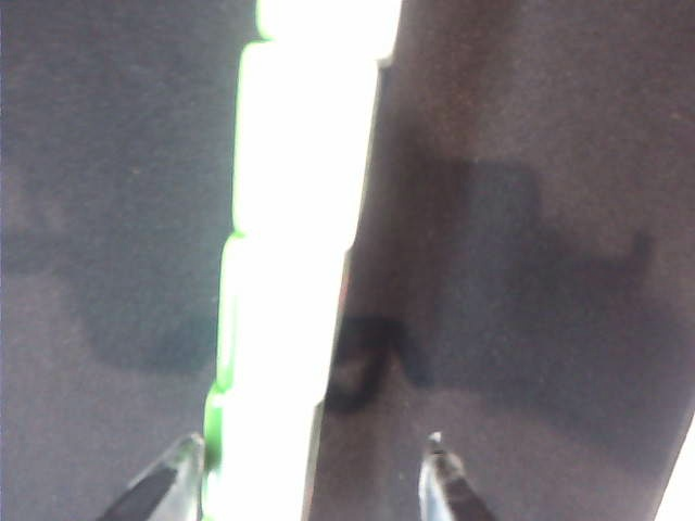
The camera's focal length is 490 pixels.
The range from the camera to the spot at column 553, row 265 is 135 millimeters.
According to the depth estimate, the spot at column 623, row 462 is 153 millimeters from the camera.
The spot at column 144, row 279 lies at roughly 146 millimeters from the camera.
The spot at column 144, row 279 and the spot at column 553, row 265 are 117 millimeters apart.
